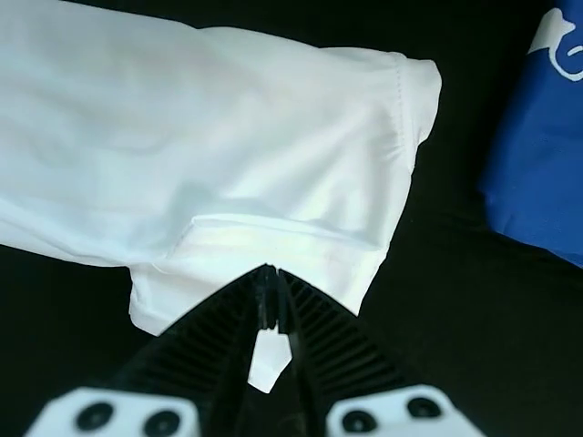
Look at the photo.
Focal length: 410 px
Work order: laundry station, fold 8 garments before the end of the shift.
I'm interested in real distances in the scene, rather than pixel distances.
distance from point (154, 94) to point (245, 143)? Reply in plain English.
Straight-line distance, point (154, 94) to point (245, 143): 56 mm.
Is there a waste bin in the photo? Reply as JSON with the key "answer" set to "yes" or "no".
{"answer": "no"}
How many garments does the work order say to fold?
8 garments
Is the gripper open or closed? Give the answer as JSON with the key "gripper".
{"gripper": "closed"}
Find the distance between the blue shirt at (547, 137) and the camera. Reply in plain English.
Looking through the camera, the blue shirt at (547, 137) is about 224 mm away.
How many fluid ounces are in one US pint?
One US pint contains 16 US fluid ounces.
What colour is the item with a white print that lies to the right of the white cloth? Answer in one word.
Blue
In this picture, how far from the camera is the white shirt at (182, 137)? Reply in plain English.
The z-distance from the camera to the white shirt at (182, 137) is 228 mm.
